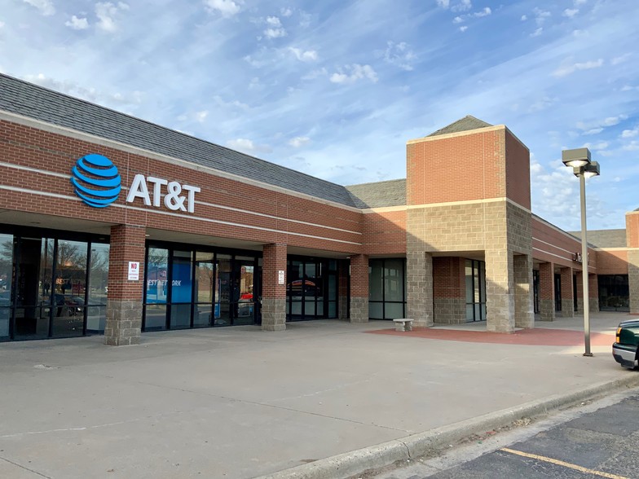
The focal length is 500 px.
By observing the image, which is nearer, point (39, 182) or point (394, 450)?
point (394, 450)

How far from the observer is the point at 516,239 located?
853 inches

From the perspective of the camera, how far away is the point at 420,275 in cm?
2259

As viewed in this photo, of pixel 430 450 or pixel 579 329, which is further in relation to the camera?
pixel 579 329

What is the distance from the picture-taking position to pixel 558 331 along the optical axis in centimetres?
2180

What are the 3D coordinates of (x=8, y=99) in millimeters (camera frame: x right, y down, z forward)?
(-7751, -3485, 12586)

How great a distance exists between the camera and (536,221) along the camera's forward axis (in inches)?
1089

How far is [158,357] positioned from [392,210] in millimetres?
14735

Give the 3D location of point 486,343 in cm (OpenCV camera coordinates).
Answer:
(545, 340, 1652)

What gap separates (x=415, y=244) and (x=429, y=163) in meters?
3.73

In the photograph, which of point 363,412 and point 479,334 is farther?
point 479,334

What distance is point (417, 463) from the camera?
5309 mm

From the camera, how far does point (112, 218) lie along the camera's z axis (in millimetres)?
13750

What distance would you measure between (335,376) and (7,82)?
37.4ft

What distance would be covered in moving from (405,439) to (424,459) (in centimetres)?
29

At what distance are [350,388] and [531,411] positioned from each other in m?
2.88

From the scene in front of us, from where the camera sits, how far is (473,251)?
21.7 m

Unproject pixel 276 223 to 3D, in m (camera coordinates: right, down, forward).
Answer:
(-1.66, -0.62, 19.58)

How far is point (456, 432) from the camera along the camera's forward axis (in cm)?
602

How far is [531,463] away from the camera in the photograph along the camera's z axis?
207 inches

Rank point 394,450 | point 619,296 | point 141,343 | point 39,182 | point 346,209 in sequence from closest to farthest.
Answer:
point 394,450, point 39,182, point 141,343, point 346,209, point 619,296

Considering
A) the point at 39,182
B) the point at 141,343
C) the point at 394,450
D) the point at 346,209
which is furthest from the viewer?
the point at 346,209

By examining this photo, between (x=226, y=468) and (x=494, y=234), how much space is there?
1812 centimetres
